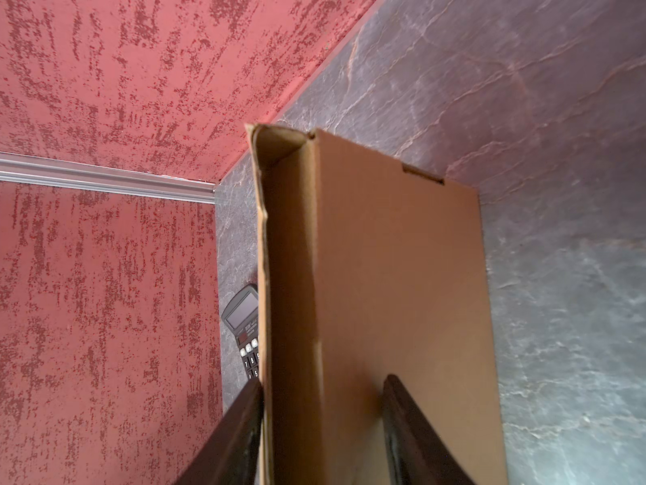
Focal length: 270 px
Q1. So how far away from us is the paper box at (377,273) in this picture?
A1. 3.9 in

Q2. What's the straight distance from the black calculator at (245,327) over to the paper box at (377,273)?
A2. 13.1 in

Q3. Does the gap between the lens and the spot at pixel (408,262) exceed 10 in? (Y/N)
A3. N

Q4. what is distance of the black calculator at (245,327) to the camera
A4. 15.3 in

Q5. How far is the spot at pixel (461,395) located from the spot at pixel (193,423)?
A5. 23.0 in

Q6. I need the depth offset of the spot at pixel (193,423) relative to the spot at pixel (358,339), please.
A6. 17.9 in

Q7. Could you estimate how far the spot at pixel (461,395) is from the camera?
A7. 5.3 in

